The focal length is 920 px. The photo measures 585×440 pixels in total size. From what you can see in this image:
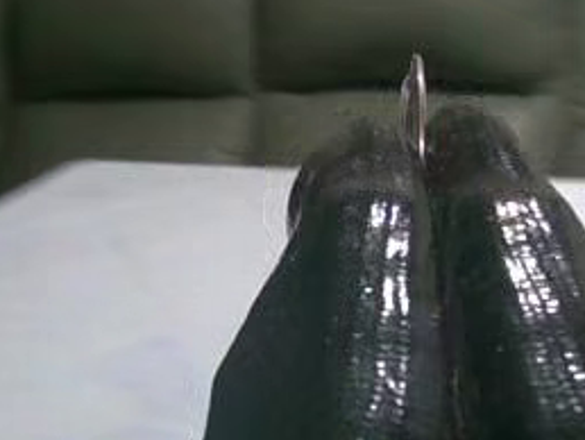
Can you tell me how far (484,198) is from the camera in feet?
0.249

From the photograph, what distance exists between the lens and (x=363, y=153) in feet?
0.281

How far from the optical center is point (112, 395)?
0.451 meters

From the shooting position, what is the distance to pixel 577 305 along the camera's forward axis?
0.066m

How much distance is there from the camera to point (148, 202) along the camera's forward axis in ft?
2.672

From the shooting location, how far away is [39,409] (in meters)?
0.445

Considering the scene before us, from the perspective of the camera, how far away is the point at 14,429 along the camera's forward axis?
42.9 centimetres

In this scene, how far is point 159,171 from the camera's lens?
87.5 centimetres
